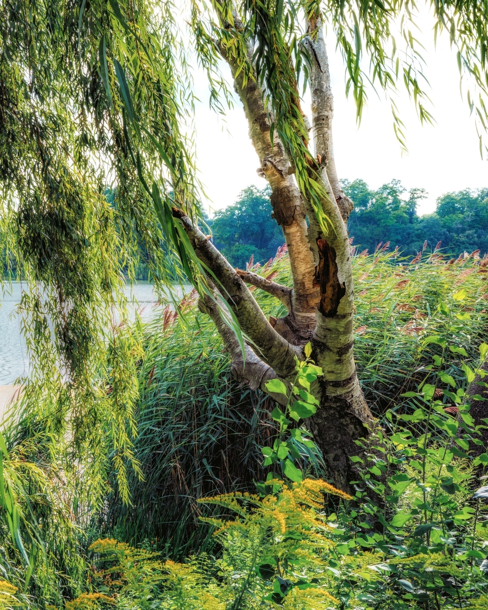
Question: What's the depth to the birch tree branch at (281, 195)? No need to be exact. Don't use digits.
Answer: Fourteen feet.

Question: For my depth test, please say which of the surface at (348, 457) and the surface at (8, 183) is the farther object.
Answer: The surface at (348, 457).

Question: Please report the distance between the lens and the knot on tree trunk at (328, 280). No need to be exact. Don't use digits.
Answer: Eleven feet.

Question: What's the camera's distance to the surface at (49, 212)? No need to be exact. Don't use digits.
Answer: Ten feet.

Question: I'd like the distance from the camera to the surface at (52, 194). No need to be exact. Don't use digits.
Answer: Ten feet.

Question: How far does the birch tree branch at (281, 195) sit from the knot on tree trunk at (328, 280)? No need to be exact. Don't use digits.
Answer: Three feet.

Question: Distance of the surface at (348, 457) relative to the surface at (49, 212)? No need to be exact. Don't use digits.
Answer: Seven feet.

